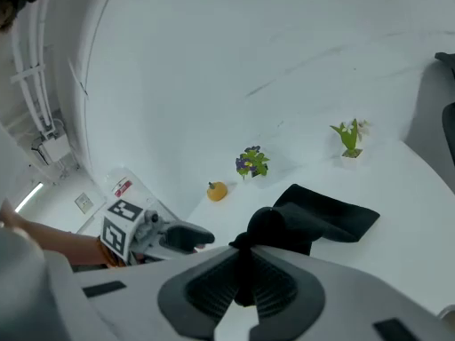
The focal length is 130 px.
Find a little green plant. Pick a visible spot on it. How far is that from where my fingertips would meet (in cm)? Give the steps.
Where the fingertips would meet: pixel (236, 240), depth ≈ 10.7 cm
Little green plant: pixel (251, 161), depth ≈ 43.4 cm
Ahead = object depth - fingertip depth = 43.4 - 10.7 = 32.7 cm
Right of the fingertips ≈ 3.0 cm
Down from the fingertips ≈ -10.9 cm
Total distance = √(ahead² + right² + down²) = √(32.7² + 3.0² + (-10.9)²) = 34.6 cm
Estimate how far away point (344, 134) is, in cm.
28.5
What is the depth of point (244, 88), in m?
0.386
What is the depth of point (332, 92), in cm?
30.5
